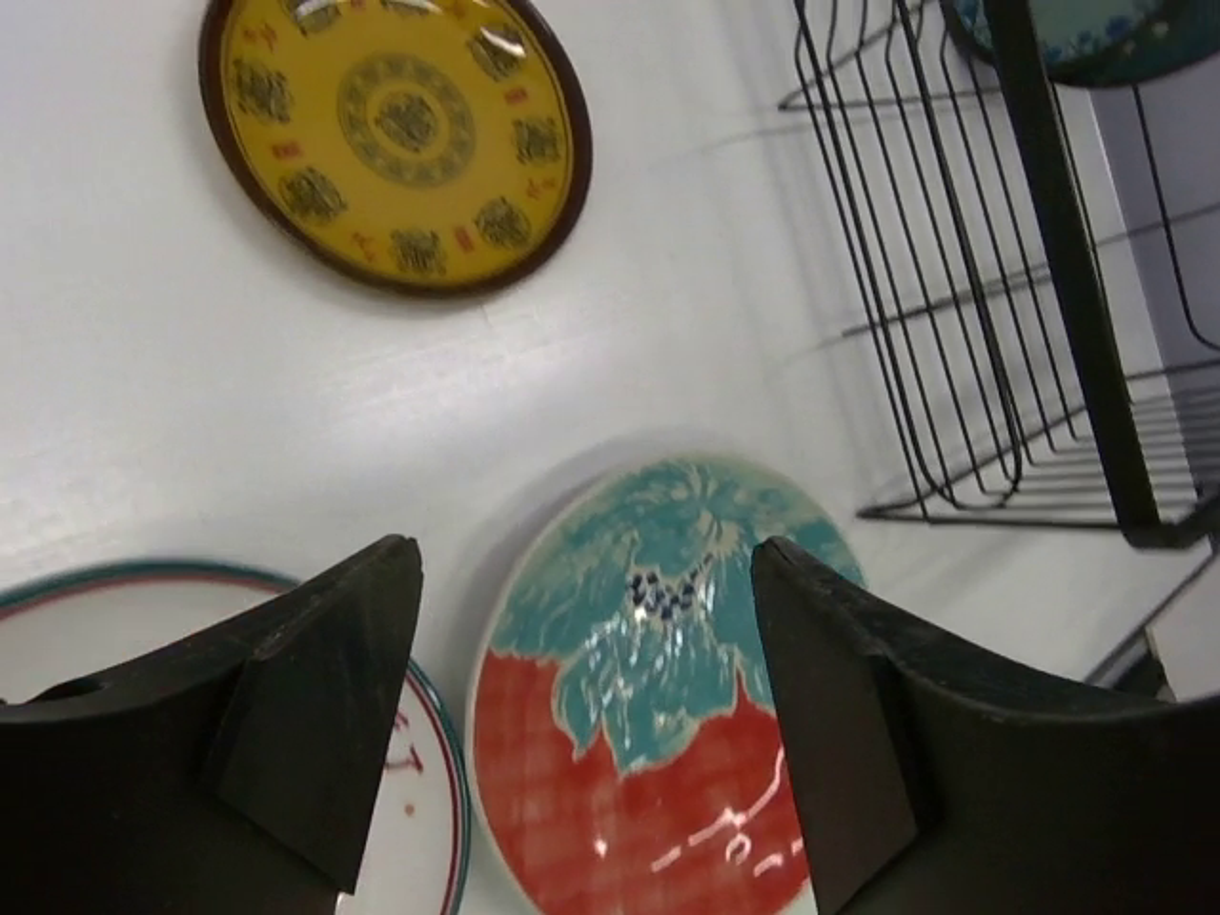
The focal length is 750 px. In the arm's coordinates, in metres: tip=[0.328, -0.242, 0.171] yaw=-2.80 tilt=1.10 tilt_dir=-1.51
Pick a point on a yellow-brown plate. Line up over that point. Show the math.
Yellow-brown plate: at (408, 134)
Spot straight below the gripper: (403, 560)
Gap right in the image ≈ -0.007 m
Gap up in the image ≈ 0.168 m
Image right, in the arm's axes = (cos(yaw), sin(yaw)) = (cos(-2.80), sin(-2.80)) = (-0.942, -0.335)
Image up, in the arm's axes = (-sin(yaw), cos(yaw)) = (0.335, -0.942)
Move = gap right · image right + gap up · image up = -0.007 · (-0.942, -0.335) + 0.168 · (0.335, -0.942) = (0.063, -0.156) m
New position = tip + move = (0.328, -0.242) + (0.063, -0.156) = (0.391, -0.398) m
Distance to move = √(0.063² + (-0.156)²) = 0.168 m
Lined up before moving (within 0.02 m)? 0.168 ≥ 0.02, so no
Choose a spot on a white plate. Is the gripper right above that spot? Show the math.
White plate: at (73, 624)
Spot straight below the gripper: (403, 560)
Gap right in the image ≈ -0.102 m
Gap up in the image ≈ -0.021 m
Image right, in the arm's axes = (cos(yaw), sin(yaw)) = (cos(-2.80), sin(-2.80)) = (-0.942, -0.335)
Image up, in the arm's axes = (-sin(yaw), cos(yaw)) = (0.335, -0.942)
Move = gap right · image right + gap up · image up = -0.102 · (-0.942, -0.335) + (-0.021) · (0.335, -0.942) = (0.089, 0.054) m
New position = tip + move = (0.328, -0.242) + (0.089, 0.054) = (0.417, -0.188) m
Distance to move = √(0.089² + 0.054²) = 0.104 m
Lined up (within 0.02 m)? 0.104 ≥ 0.02, so no
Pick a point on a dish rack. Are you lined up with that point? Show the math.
Dish rack: at (1015, 334)
Spot straight below the gripper: (403, 560)
Gap right in the image ≈ 0.391 m
Gap up in the image ≈ 0.148 m
Image right, in the arm's axes = (cos(yaw), sin(yaw)) = (cos(-2.80), sin(-2.80)) = (-0.942, -0.335)
Image up, in the arm's axes = (-sin(yaw), cos(yaw)) = (0.335, -0.942)
Move = gap right · image right + gap up · image up = 0.391 · (-0.942, -0.335) + 0.148 · (0.335, -0.942) = (-0.319, -0.270) m
New position = tip + move = (0.328, -0.242) + (-0.319, -0.270) = (0.009, -0.512) m
Distance to move = √((-0.319)² + (-0.270)²) = 0.418 m
Lined up (within 0.02 m)? 0.418 ≥ 0.02, so no
